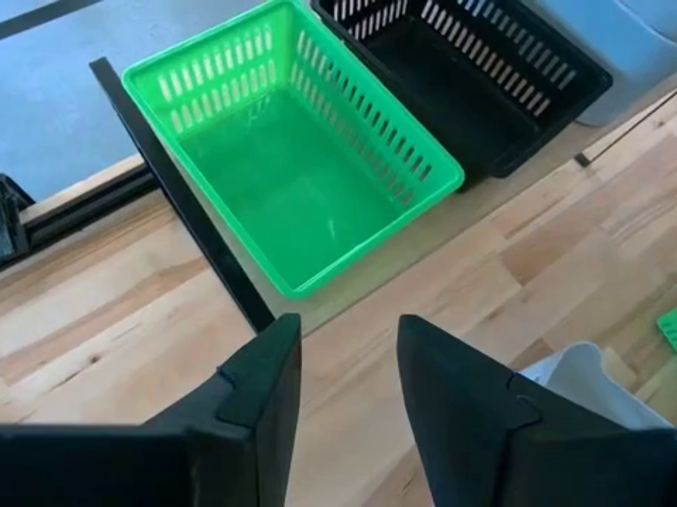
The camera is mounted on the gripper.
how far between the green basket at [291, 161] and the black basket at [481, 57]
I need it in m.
0.160 m
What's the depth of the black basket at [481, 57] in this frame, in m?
0.334 m
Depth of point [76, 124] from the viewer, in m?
1.552 m
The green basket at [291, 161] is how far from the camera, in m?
0.303 m
